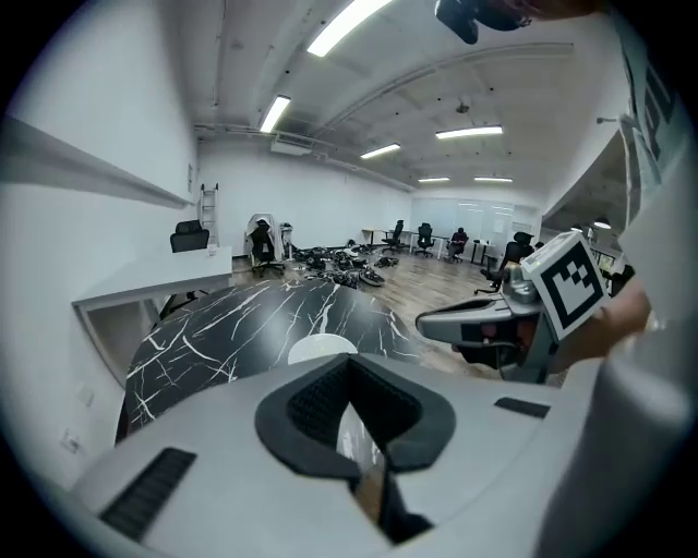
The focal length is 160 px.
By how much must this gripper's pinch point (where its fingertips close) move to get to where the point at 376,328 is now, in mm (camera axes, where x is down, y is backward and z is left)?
(107, -347, -76)

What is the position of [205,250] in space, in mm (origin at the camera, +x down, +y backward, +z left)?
(-207, -1172, 1253)

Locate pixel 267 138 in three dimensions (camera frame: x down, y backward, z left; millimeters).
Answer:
(-3448, -3233, 2039)

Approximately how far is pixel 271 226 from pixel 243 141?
114.69 inches

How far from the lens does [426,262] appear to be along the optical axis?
4.330 meters

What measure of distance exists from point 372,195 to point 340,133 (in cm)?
230.7

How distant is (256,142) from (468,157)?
6.120 metres

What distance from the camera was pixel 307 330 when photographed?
1.405 ft

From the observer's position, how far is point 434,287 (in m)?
2.652

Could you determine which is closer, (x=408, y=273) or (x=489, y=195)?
(x=408, y=273)

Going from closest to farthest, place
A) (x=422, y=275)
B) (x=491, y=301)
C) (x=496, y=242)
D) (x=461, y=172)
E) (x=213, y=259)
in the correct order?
(x=491, y=301), (x=213, y=259), (x=422, y=275), (x=496, y=242), (x=461, y=172)

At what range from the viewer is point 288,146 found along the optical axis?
324.0 centimetres

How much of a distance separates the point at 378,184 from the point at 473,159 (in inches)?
132.27

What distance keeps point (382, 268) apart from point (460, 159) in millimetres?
4715

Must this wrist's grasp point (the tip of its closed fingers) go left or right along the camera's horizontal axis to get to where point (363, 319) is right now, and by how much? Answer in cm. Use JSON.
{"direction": "right", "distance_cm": 4.2}

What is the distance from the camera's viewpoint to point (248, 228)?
2299mm

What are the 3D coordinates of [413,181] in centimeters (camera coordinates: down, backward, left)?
(-377.3, -591.3, -270.5)

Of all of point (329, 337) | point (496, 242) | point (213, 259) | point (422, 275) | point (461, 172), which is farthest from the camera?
point (461, 172)

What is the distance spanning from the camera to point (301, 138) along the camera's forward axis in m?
3.202

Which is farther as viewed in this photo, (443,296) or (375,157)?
(375,157)

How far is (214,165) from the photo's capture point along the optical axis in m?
2.752

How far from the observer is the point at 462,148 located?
11.352 feet

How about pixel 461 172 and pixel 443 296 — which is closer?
pixel 443 296

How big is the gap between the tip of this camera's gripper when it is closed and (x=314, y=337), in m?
0.312

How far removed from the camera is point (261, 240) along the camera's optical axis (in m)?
2.470

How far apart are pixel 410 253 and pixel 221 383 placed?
5.701m

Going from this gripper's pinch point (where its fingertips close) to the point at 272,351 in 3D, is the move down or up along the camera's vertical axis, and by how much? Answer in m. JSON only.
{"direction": "down", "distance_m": 0.129}
